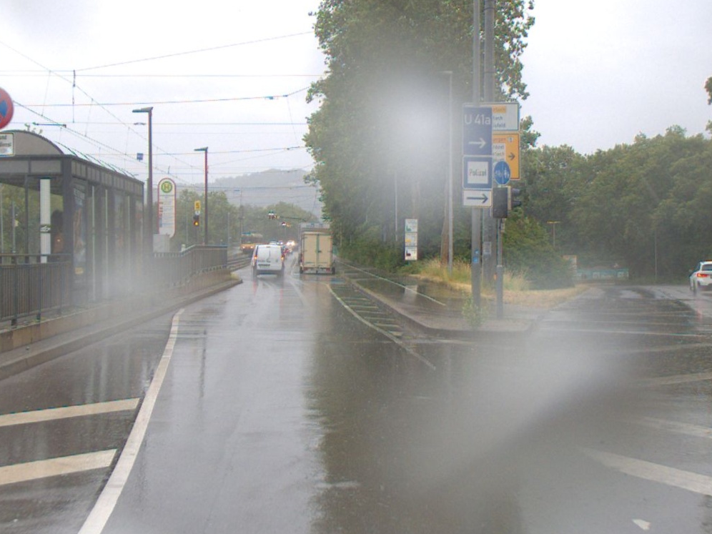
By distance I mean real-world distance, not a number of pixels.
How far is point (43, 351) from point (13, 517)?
9388 mm

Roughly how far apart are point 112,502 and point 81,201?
1422 centimetres

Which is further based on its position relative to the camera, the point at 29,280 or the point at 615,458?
the point at 29,280

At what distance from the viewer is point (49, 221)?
19.8 m

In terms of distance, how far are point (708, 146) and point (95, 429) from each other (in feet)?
29.0

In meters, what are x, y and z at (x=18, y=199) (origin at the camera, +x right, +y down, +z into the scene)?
(-4.60, -0.87, 15.61)

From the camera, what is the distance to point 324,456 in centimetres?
889

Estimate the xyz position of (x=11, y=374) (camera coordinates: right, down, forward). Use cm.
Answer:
(-411, 123, 1364)

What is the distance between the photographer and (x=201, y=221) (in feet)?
185

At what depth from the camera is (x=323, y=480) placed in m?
8.06

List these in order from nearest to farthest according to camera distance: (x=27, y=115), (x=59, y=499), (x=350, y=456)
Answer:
(x=59, y=499)
(x=350, y=456)
(x=27, y=115)

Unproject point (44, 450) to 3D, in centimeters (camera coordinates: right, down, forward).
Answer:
(-241, 135, 887)

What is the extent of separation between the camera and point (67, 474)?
315 inches

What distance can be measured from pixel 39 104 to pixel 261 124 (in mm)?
6787

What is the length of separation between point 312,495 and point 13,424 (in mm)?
3905

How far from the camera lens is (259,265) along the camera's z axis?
6389 cm

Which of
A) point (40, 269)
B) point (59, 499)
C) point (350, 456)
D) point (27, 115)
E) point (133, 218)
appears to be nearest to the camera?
point (59, 499)

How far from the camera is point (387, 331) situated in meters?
22.2

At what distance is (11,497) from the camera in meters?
7.22

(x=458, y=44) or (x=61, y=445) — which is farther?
(x=458, y=44)

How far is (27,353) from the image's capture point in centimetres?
1521

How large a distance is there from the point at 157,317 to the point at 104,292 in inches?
132

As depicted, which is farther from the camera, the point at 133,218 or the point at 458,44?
the point at 133,218
